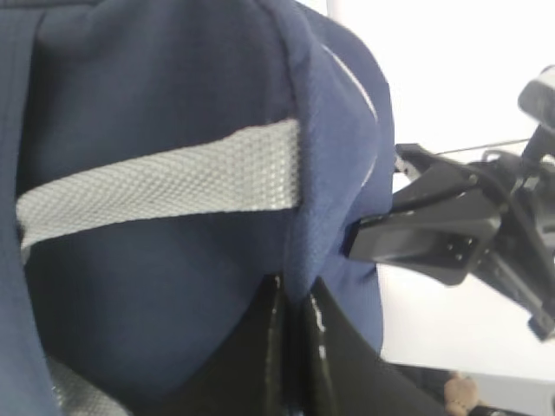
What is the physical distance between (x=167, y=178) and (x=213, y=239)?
30mm

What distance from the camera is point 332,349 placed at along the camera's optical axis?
0.263 ft

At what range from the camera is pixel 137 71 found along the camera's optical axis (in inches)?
4.80

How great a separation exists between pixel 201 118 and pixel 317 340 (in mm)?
68

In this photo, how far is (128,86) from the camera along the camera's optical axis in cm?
12.2

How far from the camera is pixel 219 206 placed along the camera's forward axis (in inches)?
4.13

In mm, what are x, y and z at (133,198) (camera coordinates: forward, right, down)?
(105, -35, 1)

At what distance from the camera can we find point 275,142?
0.321ft

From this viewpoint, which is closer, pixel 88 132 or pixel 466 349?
pixel 88 132

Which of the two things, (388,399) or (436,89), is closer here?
(388,399)

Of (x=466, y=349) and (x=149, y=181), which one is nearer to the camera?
(x=149, y=181)

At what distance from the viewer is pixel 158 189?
0.104 metres

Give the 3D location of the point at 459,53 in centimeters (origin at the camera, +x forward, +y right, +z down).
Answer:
(65.3, 27.6, -21.4)

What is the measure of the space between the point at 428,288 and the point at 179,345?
2.243 feet

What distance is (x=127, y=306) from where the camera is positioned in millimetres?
128

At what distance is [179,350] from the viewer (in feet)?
0.432

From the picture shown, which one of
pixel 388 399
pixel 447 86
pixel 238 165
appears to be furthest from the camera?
pixel 447 86

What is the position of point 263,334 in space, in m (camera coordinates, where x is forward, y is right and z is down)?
(0.085, -0.003, 0.028)

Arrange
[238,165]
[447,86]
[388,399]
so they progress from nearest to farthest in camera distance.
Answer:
[388,399] < [238,165] < [447,86]

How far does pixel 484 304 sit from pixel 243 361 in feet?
2.389

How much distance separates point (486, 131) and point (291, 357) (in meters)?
0.652

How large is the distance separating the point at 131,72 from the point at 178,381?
9.4 cm

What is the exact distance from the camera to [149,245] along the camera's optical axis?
125 millimetres
